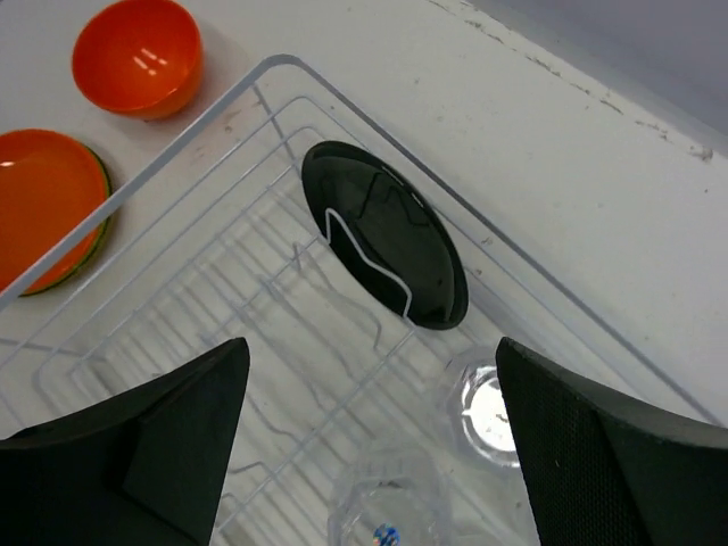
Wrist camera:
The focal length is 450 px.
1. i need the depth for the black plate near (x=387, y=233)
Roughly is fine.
27cm.
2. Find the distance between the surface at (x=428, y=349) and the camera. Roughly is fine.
36cm.
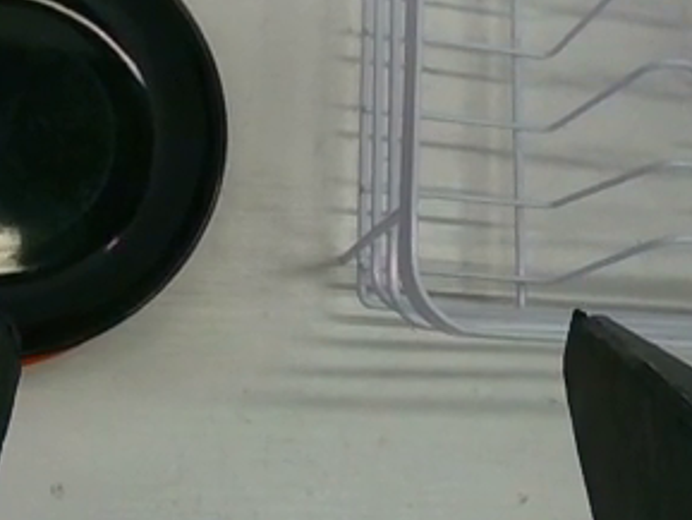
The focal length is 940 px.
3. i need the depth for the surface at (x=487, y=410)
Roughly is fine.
37cm.
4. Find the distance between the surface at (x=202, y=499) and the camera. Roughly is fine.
33cm.
